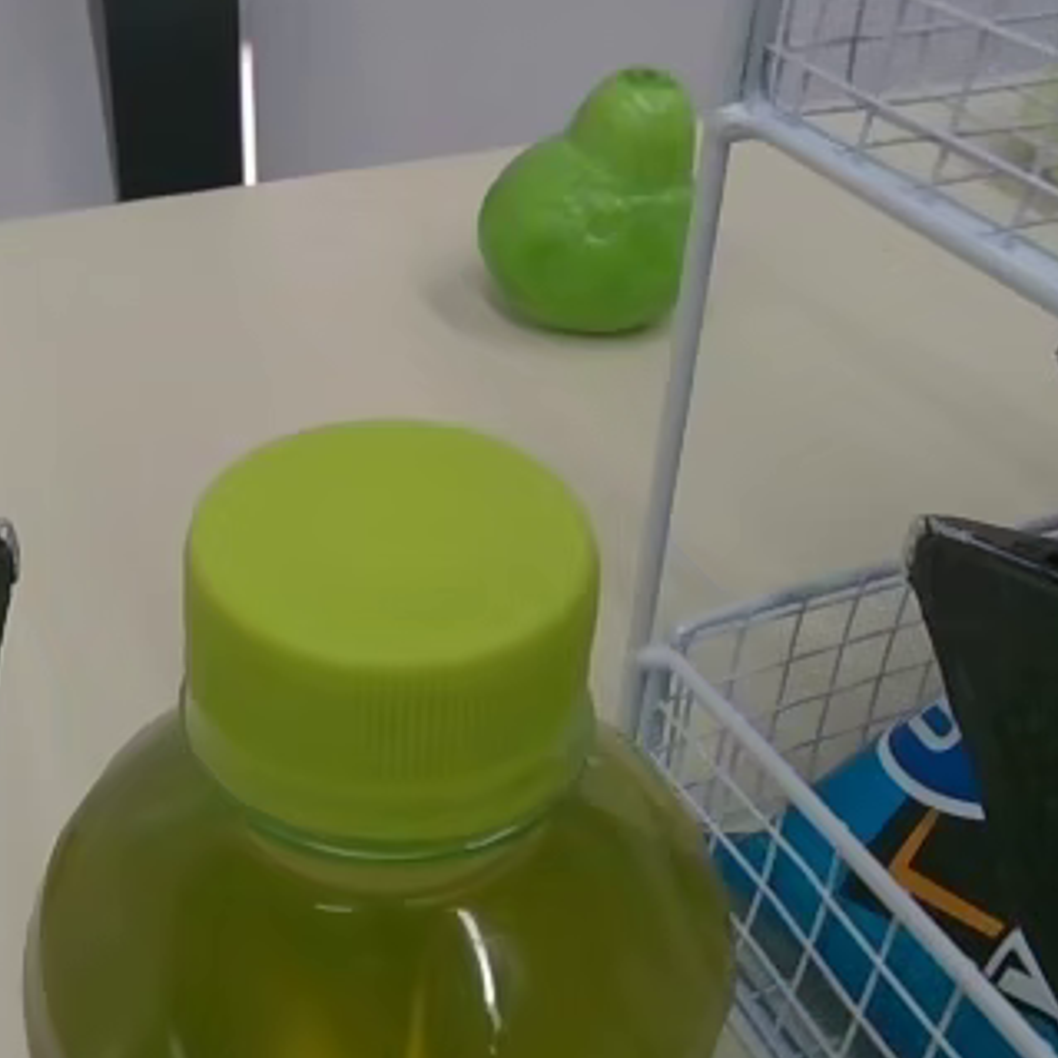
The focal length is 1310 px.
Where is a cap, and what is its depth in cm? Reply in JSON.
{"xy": [393, 575], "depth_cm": 8.2}
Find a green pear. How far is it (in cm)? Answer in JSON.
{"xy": [585, 220], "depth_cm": 42.3}
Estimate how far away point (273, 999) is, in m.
0.094
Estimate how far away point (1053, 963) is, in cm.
8.3
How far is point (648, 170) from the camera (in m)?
0.419
